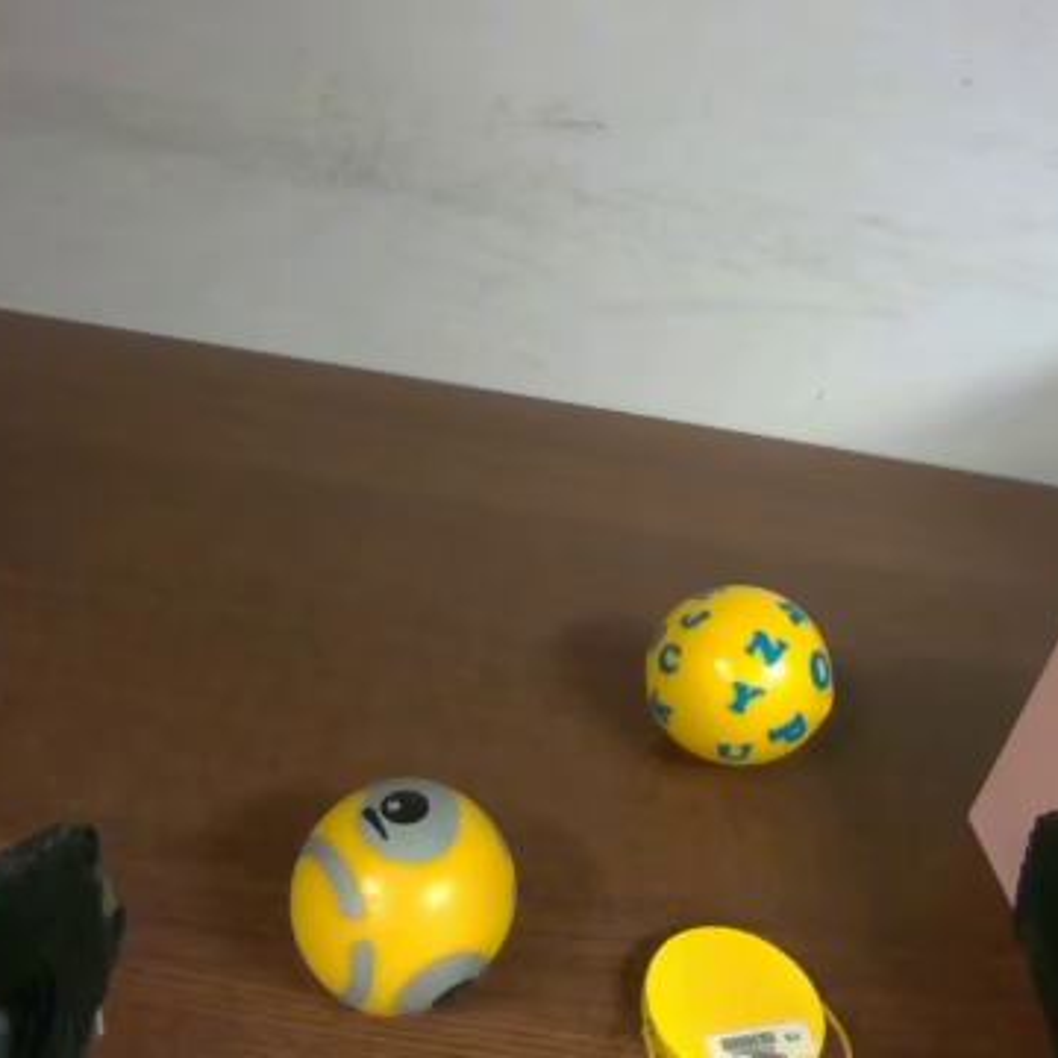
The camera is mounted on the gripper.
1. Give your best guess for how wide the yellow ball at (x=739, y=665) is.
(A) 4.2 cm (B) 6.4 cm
(B)
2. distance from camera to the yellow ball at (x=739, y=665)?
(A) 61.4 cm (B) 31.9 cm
(B)
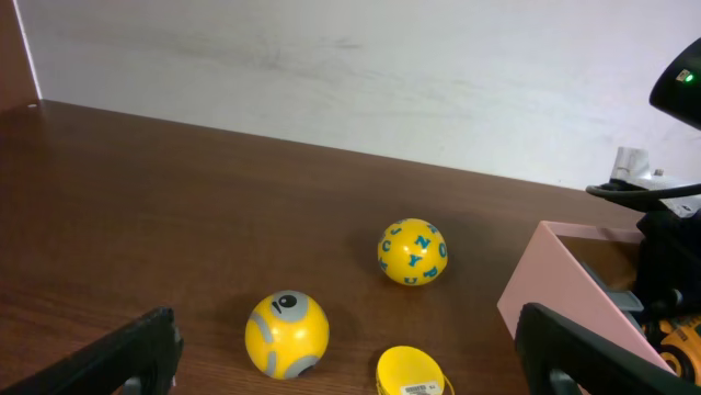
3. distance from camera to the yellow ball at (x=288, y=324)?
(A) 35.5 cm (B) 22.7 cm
(B)
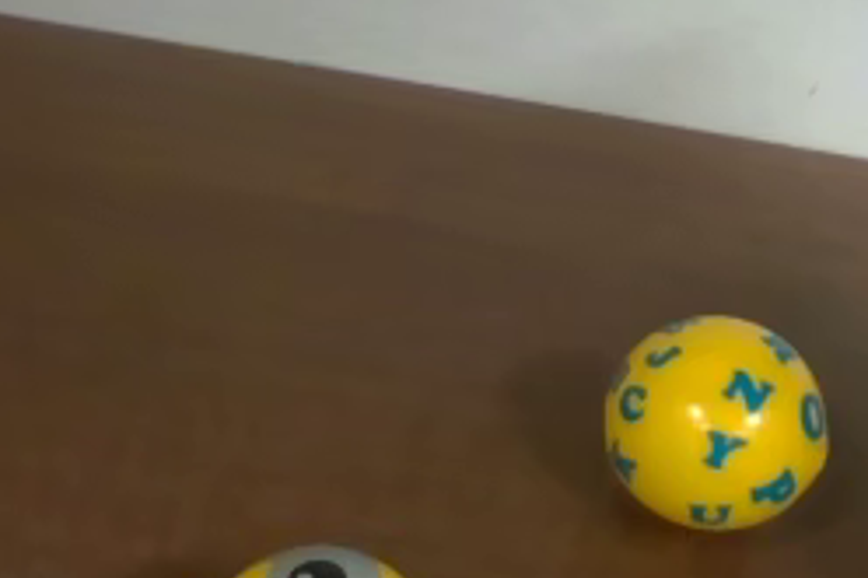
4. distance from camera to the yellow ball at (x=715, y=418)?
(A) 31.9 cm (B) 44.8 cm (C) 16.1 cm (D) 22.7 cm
(A)
